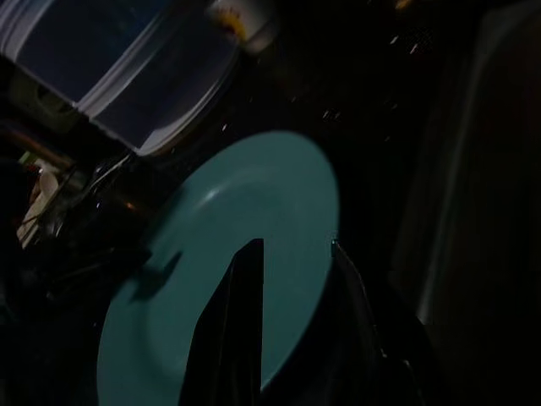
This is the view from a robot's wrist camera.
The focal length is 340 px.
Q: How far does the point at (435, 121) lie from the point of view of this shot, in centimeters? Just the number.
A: 21.0
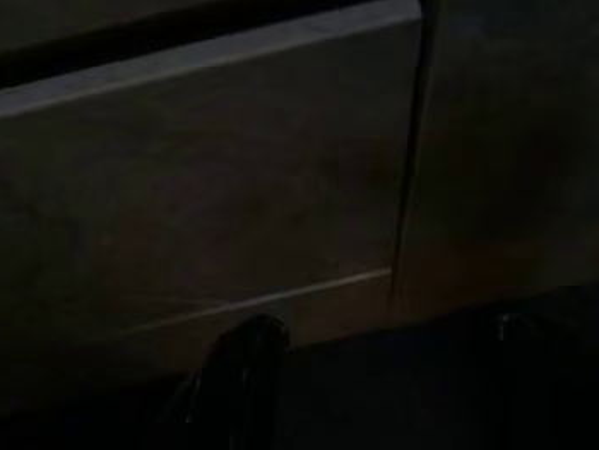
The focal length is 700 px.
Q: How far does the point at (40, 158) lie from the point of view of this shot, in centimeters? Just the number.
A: 18.5
